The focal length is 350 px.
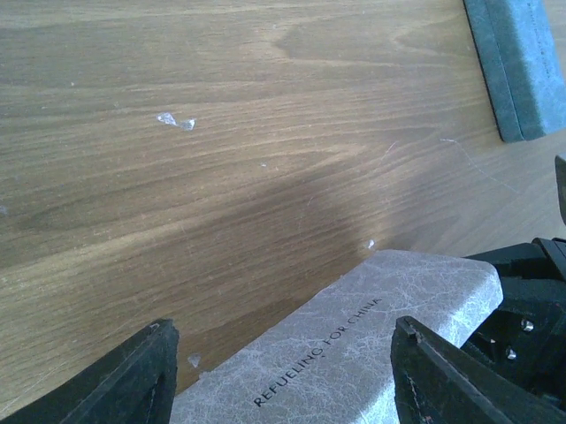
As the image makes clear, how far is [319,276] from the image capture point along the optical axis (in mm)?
199

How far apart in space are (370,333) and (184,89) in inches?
5.57

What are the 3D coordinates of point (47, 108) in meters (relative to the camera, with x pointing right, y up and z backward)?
(-0.096, 0.044, -0.141)

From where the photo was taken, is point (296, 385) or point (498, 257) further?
point (498, 257)

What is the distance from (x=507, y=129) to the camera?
30.7 cm

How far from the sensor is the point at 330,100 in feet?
0.712

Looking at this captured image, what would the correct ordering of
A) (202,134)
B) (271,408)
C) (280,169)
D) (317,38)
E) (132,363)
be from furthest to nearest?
1. (317,38)
2. (280,169)
3. (202,134)
4. (271,408)
5. (132,363)

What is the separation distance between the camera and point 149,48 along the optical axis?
0.164 m

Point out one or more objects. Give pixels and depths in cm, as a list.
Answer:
- lid [354, 336]: 14.0 cm

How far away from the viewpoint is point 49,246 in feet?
0.447

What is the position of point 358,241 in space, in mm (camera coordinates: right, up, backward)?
(48, -16, -216)

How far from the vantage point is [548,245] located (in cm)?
20.3

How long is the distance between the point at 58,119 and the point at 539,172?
1.335 feet

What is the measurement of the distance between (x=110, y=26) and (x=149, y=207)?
84 millimetres

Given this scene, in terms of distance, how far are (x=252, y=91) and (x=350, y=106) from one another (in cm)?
7.0

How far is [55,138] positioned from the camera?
0.462ft

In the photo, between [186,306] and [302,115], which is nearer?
[186,306]

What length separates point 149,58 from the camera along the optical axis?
0.164 metres
